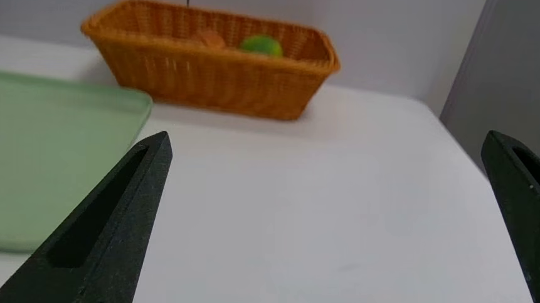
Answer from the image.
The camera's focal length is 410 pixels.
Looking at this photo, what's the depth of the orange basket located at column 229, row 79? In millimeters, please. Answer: 461 millimeters.
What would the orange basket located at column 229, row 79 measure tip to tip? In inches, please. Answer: 9.9 inches.
